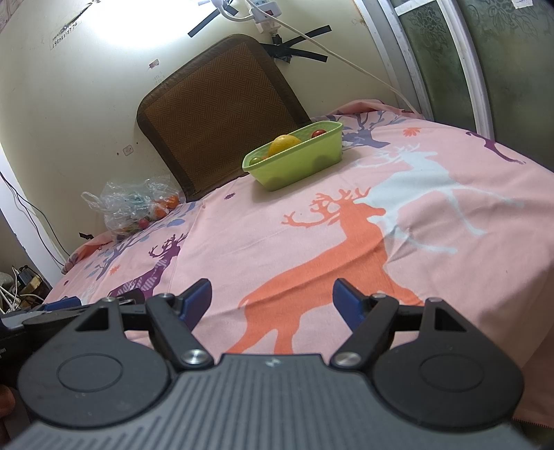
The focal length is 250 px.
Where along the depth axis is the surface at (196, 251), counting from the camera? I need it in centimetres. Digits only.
33.8
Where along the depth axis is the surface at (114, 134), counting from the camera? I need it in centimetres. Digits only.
64.4
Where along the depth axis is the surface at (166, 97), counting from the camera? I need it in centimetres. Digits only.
59.1
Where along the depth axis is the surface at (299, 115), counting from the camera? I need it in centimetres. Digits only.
62.0
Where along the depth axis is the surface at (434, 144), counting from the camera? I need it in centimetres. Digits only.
29.5
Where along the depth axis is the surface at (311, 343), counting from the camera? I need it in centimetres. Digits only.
16.6
